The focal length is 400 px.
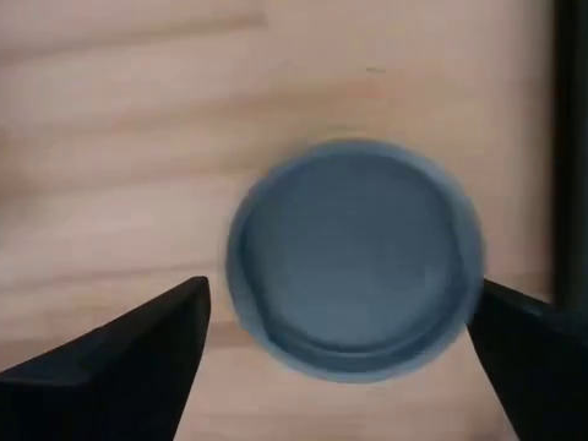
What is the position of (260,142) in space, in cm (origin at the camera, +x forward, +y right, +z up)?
(15.7, -1.3, 3.1)

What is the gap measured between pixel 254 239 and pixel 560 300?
5.08 inches

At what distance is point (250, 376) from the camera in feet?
0.611

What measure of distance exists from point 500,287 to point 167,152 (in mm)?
130

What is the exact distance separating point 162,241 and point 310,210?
95mm

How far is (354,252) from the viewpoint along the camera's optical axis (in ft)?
0.340

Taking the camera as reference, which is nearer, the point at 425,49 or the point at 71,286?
the point at 425,49

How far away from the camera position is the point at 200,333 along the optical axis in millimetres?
97

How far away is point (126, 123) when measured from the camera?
0.161 metres

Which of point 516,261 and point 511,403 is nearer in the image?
point 511,403

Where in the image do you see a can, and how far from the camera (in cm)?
(354, 251), 10.4 cm

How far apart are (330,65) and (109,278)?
132 mm

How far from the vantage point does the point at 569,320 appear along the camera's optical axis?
0.076 metres

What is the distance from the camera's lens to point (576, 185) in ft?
0.453

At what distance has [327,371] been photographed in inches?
4.21

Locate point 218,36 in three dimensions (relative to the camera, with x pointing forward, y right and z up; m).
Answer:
(0.149, -0.028, 0.069)

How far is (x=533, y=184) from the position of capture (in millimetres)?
149

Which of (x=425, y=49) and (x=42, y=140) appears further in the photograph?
(x=42, y=140)
